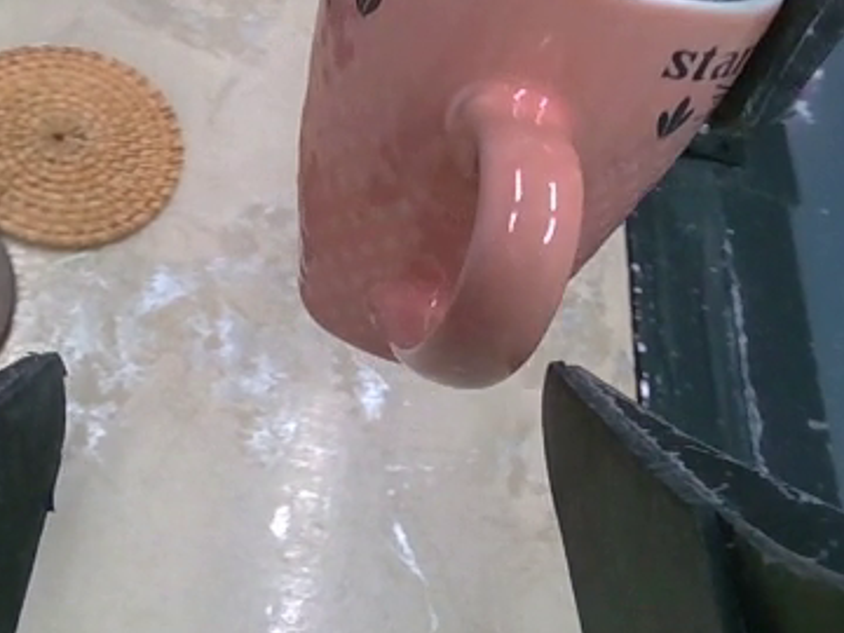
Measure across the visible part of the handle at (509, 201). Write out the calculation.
Real size ≈ 4.1 cm
Edges: (464, 388), (537, 90)
Apparent size = sqrt((537 - 464)^2 + (388 - 90)^2) = 307 px
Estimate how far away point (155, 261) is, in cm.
40.2
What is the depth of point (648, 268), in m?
0.495
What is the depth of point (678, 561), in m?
0.090
